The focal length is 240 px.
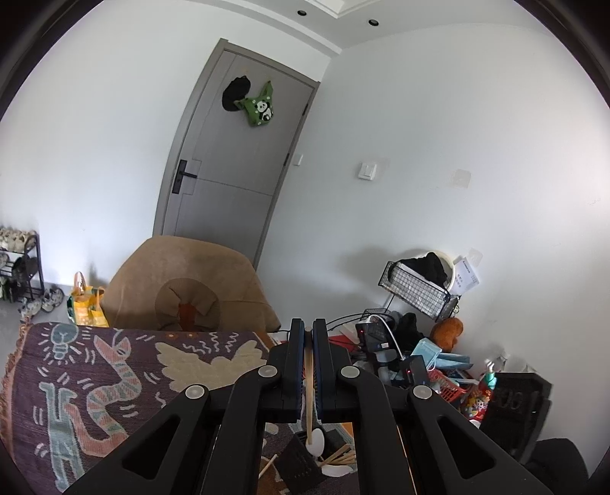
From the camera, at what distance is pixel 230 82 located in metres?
1.173

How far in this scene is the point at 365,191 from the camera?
107.5 centimetres

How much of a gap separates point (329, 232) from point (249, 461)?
4.070 ft

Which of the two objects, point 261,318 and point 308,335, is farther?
point 261,318

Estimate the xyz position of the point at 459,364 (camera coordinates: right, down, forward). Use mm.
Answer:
(462, 303, 557)

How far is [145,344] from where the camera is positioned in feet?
1.369

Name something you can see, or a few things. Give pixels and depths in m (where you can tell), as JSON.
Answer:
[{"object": "grey door", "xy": [233, 160], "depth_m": 1.474}, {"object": "wire basket", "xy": [419, 293]}, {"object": "shoe rack", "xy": [19, 267]}, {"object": "tan beanbag chair", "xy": [183, 289], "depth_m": 0.644}, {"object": "wooden chopstick", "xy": [310, 396]}, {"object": "black mesh utensil holder", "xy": [301, 461]}]

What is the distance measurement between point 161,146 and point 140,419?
1517 millimetres

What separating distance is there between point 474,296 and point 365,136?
3.090 ft

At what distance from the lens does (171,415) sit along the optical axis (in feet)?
0.174

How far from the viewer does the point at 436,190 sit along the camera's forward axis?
77.4cm

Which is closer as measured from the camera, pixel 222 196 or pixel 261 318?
pixel 261 318

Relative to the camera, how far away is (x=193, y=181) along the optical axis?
1392mm

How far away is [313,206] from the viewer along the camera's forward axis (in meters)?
1.400

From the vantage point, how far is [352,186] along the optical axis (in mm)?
1149

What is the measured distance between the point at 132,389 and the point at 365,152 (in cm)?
129.4

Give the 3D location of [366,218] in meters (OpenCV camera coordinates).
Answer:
(0.278, -0.216, 1.058)

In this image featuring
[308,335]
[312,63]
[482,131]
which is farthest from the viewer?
[312,63]
